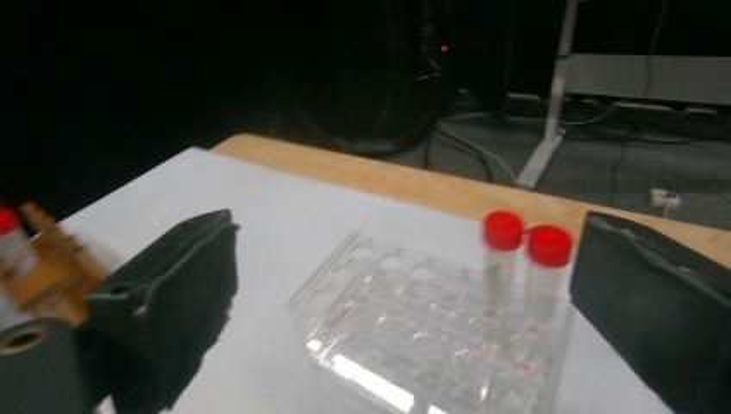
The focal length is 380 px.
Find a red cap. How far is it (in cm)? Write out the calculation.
Position in the image: (500, 223)
Endpoints: (483, 230), (523, 230)
Apparent span = 523 - 483 = 40 px
Real span ≈ 1.9 cm
Depth = focal length · real span / apparent span = 380 · 1.9 / 40 = 18.1 cm
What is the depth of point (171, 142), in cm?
125.9
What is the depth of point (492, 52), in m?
1.570
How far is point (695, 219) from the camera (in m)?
1.179
